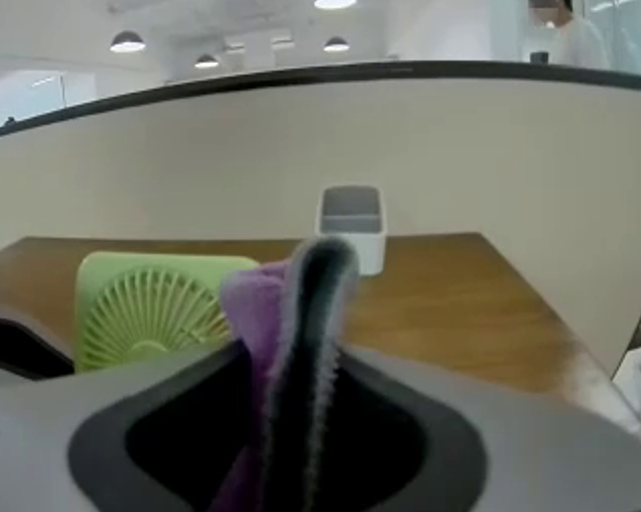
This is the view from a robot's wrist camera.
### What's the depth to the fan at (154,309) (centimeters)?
15.7

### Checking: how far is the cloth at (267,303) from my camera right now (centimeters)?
10.0

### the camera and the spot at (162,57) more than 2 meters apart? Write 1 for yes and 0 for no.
1

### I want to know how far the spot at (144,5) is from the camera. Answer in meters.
3.462

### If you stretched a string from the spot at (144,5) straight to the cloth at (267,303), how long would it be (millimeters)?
6062

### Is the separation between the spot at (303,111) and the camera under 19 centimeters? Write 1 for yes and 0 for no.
0

